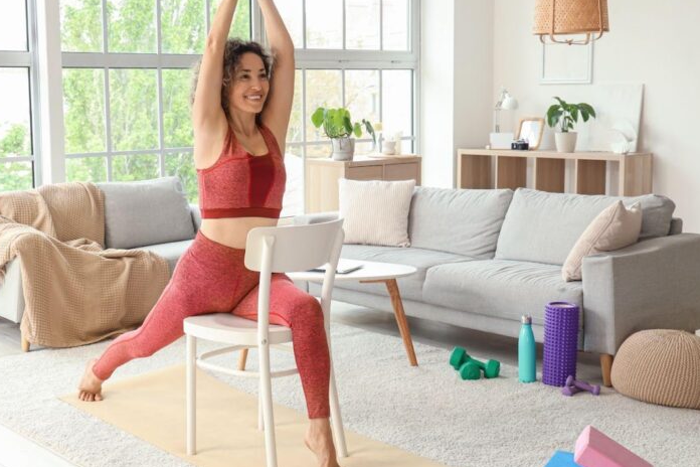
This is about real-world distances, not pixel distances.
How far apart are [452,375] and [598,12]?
2.18 metres

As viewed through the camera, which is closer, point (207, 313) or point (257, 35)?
point (207, 313)

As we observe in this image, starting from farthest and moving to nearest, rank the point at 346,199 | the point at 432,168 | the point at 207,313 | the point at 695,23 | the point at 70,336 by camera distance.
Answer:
the point at 432,168 → the point at 695,23 → the point at 346,199 → the point at 70,336 → the point at 207,313

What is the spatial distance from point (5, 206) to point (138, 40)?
1.92 metres

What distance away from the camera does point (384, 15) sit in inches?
329

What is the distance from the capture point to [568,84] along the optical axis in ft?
26.5

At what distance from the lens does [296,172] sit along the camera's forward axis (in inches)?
304

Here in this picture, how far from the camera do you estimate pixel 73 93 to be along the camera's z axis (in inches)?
251

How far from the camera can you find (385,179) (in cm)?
765

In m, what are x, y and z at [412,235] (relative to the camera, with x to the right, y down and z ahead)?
(0.36, 0.01, 5.62)

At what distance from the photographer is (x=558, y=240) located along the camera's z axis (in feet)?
16.3

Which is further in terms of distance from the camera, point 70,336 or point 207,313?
point 70,336

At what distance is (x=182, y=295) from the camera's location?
3.34 meters

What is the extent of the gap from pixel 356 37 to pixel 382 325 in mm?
3472

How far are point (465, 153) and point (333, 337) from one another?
364cm

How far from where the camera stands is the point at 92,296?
498 centimetres

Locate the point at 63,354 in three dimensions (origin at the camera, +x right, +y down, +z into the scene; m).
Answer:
(-1.43, 0.60, 4.73)

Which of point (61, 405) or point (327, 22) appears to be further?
point (327, 22)

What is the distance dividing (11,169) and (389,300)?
2.73 meters

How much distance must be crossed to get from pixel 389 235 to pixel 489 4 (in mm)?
3746

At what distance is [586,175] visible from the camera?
25.4 ft

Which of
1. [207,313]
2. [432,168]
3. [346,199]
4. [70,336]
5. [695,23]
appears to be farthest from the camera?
[432,168]

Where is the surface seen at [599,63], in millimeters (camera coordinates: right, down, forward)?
(2016, -1371, 7856)
